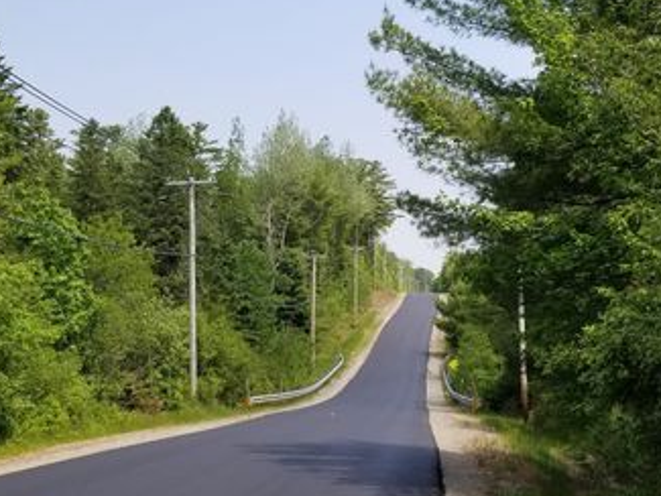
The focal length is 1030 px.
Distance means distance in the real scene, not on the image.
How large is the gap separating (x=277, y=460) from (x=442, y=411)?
2727 cm

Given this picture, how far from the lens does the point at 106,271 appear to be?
1679 inches

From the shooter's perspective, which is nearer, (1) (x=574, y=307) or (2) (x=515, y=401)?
(1) (x=574, y=307)

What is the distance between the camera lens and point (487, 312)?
132 feet

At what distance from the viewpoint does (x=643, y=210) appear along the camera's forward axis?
40.7 feet

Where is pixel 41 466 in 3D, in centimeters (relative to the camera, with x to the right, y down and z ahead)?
(-538, 407, 1919)

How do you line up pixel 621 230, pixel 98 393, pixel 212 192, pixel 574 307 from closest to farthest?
pixel 621 230, pixel 574 307, pixel 98 393, pixel 212 192

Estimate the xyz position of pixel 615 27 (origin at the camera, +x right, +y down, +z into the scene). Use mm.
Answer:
(4166, -3232, 15061)

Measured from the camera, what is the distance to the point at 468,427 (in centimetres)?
3605

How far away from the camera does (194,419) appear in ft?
124

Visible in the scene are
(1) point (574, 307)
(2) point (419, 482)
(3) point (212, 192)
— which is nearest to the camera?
(1) point (574, 307)

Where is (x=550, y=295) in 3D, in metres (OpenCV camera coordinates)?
(3.32, 0.72, 15.64)

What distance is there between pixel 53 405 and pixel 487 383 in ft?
95.4

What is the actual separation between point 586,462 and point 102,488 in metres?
9.91

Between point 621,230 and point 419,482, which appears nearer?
point 621,230

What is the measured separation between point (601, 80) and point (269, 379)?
4513 centimetres

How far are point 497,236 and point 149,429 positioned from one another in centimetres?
1879

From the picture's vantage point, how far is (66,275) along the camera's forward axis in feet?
122

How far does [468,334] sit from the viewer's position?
6325 centimetres

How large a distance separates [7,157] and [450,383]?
32.5m

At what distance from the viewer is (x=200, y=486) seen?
52.4ft

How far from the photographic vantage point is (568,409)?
54.3 feet

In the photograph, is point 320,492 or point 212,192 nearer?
point 320,492
